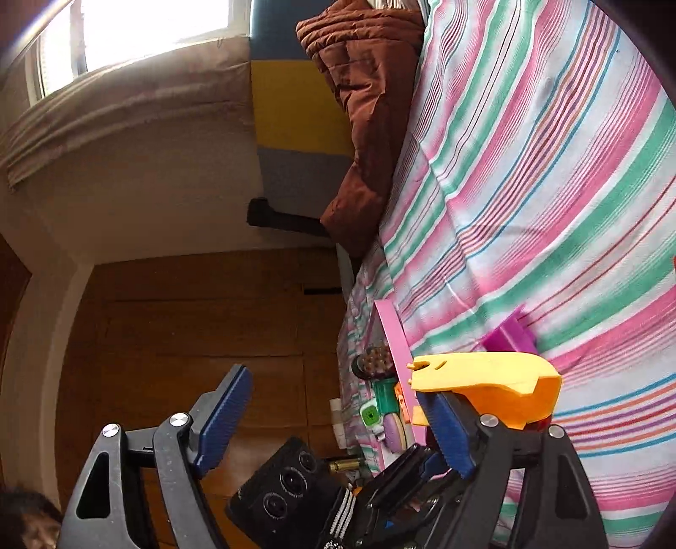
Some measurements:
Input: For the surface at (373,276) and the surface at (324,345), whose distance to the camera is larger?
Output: the surface at (324,345)
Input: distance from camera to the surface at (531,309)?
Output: about 0.133 m
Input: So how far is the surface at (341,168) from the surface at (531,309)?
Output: about 0.952 m
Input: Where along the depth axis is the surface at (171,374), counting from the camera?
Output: about 1.194 m
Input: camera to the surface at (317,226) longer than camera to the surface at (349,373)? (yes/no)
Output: yes
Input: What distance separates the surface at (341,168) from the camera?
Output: about 0.934 m
